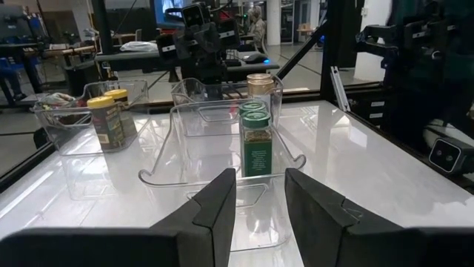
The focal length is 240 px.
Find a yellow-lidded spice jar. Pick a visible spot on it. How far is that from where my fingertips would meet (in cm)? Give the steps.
Where the fingertips would meet: at (261, 177), depth ≈ 11.0 cm
Yellow-lidded spice jar: at (104, 110), depth ≈ 49.0 cm
Ahead = object depth − fingertip depth = 49.0 − 11.0 = 38.0 cm
Right of the fingertips ≈ -28.6 cm
Down from the fingertips ≈ -7.1 cm
Straight-line distance = √(ahead² + right² + down²) = √(38.0² + (-28.6)² + (-7.1)²) = 48.1 cm
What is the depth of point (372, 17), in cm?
331.8
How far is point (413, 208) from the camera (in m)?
0.316
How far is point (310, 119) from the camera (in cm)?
62.4
